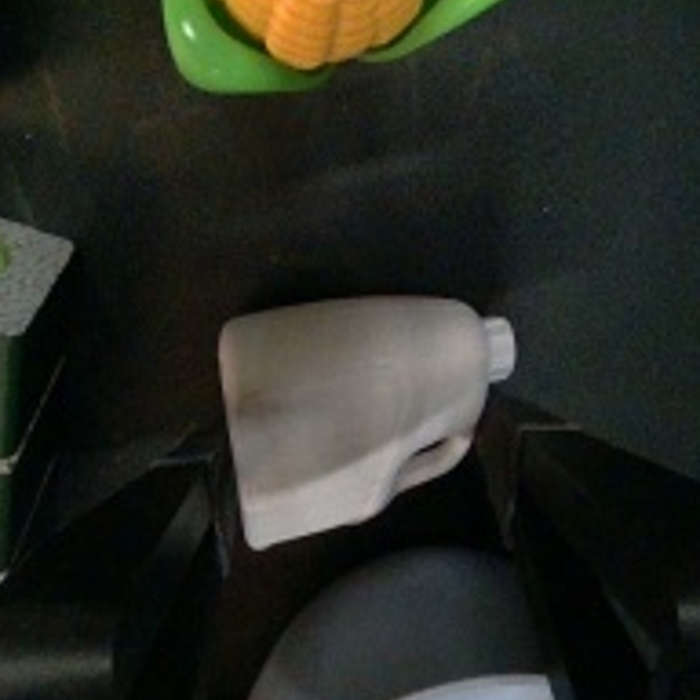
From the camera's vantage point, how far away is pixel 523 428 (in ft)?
0.390

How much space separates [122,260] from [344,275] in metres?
0.053

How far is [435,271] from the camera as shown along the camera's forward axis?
0.479 feet

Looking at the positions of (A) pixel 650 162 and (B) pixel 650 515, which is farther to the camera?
(A) pixel 650 162

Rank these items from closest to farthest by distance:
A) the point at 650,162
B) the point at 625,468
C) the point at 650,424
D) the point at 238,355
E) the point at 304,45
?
the point at 304,45 → the point at 625,468 → the point at 238,355 → the point at 650,162 → the point at 650,424

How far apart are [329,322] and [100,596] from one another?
6.8 cm

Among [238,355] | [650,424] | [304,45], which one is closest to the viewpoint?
[304,45]

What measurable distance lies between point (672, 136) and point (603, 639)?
0.307ft

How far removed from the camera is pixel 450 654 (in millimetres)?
123

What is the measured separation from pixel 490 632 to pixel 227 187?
0.095 metres

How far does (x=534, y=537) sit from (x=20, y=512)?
108mm

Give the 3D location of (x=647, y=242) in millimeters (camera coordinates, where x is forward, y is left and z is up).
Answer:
(152, -78, 21)

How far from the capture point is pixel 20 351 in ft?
0.328

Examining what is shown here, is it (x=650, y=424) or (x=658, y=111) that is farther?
(x=650, y=424)

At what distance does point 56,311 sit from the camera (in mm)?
119

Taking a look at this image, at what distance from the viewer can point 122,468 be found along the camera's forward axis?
15.1 cm

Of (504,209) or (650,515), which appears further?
(504,209)

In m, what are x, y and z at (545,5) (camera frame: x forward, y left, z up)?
(0.128, -0.043, 0.057)

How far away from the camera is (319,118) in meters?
0.129

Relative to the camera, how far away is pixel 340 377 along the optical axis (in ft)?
0.406

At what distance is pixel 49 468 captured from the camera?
0.136 metres

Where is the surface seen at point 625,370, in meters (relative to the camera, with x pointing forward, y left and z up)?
(0.165, -0.079, -0.004)

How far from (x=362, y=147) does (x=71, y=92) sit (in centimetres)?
6.3
